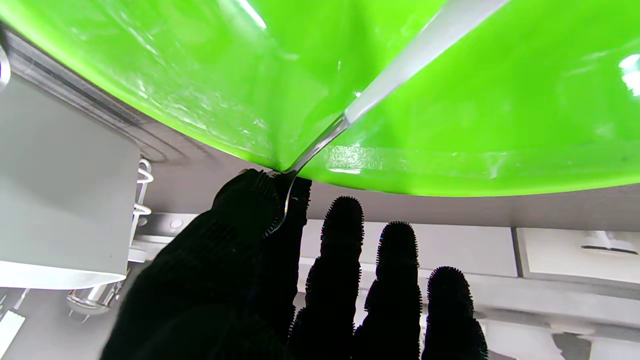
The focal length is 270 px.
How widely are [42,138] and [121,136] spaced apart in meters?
0.047

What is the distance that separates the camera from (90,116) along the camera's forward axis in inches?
6.49

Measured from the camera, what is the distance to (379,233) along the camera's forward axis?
0.354 meters

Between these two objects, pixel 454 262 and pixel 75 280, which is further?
pixel 454 262

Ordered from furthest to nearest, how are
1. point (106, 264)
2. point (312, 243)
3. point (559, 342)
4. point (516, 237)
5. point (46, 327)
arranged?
point (46, 327) > point (312, 243) > point (516, 237) > point (559, 342) > point (106, 264)

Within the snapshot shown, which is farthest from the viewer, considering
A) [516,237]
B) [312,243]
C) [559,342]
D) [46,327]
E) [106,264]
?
[46,327]

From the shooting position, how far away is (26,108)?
0.132m

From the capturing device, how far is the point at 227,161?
0.248m

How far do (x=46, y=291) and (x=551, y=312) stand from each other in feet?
2.670

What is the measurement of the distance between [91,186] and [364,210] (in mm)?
257

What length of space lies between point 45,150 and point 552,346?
401 mm

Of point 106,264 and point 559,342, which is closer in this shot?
point 106,264

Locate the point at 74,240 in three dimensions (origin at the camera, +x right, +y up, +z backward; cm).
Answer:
(-12.1, -2.5, -13.7)

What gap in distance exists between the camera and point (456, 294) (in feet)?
0.373

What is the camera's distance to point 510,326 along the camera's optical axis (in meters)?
0.260

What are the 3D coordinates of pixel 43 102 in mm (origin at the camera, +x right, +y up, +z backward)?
(-141, 46, -141)

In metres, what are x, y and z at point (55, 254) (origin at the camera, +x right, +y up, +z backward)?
(-0.122, -0.030, -0.127)

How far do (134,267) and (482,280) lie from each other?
21.04 inches

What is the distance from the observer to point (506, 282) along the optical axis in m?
0.279

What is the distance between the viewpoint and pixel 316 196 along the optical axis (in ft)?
1.020

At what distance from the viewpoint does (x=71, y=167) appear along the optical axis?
14.5cm
